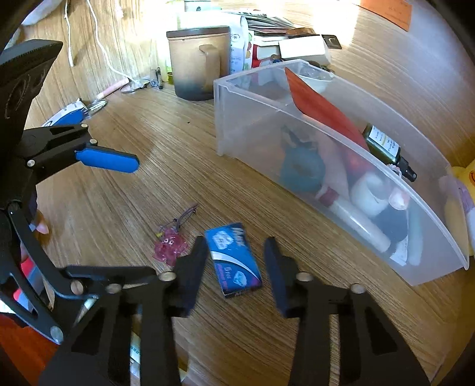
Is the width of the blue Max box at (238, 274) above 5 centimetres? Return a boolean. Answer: false
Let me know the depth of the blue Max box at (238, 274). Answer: roughly 10.8 centimetres
